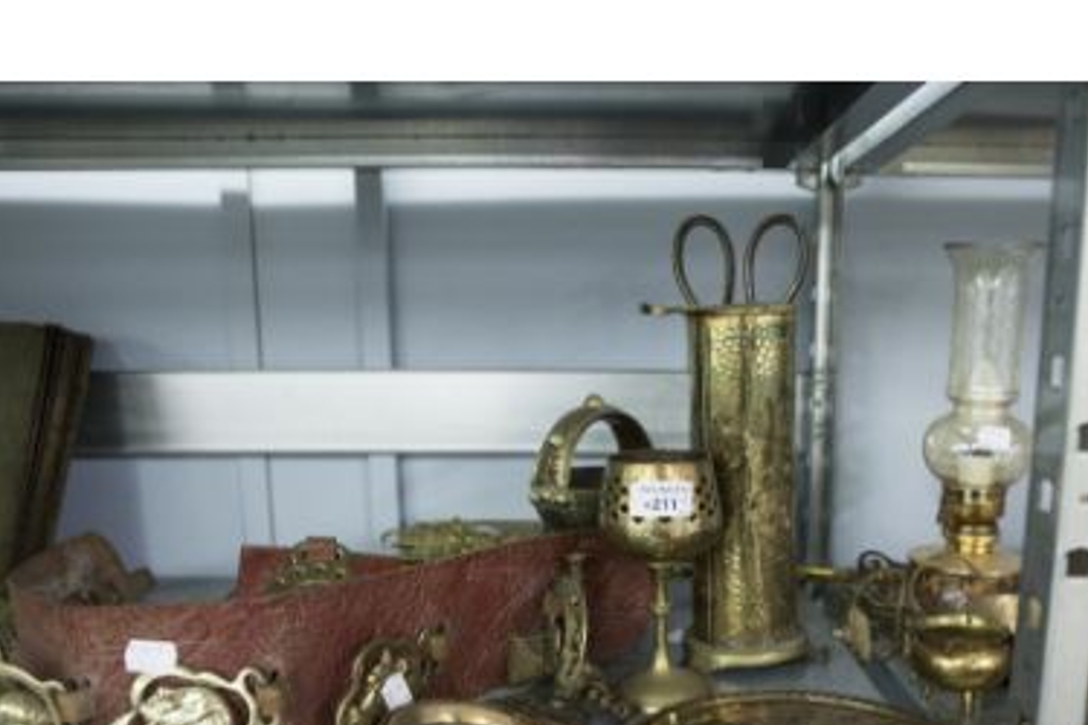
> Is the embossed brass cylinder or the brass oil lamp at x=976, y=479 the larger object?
the brass oil lamp
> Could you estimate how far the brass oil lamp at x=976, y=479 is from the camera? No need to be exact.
88 centimeters
